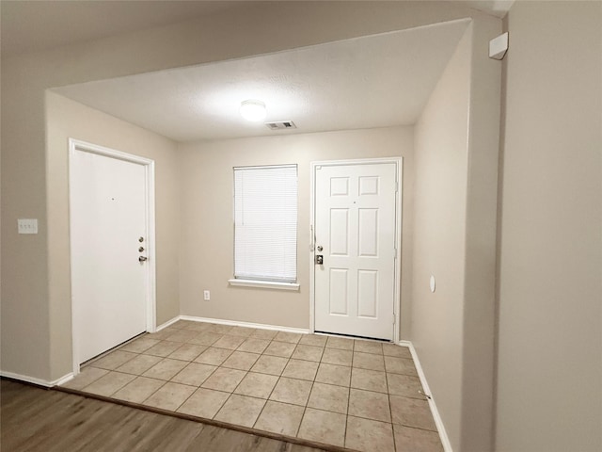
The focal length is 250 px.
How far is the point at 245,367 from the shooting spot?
2.27 metres

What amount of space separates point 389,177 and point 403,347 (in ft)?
6.06

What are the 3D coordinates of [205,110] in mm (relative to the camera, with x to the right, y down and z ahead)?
(-895, -1080, 2299)

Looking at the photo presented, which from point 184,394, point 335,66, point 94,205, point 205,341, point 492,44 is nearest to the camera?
point 492,44

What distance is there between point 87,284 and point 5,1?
2.05m

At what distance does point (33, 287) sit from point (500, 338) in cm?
324

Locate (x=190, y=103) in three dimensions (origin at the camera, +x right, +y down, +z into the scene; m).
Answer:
(-0.97, -1.07, 2.14)

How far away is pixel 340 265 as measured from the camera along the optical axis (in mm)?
2846

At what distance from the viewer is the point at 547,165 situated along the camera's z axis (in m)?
0.91

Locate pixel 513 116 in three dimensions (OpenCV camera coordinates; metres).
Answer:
(0.97, -0.50, 1.12)

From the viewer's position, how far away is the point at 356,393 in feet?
6.37

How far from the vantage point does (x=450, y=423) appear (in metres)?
1.44

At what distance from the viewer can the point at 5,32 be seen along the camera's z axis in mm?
1651

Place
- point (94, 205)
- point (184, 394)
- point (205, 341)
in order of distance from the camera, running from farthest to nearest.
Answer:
point (205, 341) → point (94, 205) → point (184, 394)

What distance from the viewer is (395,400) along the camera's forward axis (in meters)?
1.86

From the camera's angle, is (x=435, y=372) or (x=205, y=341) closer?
(x=435, y=372)

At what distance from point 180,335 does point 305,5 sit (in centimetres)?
329

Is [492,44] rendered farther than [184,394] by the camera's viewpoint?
No

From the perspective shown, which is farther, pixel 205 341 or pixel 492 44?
pixel 205 341

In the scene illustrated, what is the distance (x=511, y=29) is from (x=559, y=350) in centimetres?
138

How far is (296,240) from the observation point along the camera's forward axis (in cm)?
296

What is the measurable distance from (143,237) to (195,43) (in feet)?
7.18

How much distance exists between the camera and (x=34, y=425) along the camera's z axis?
1610mm
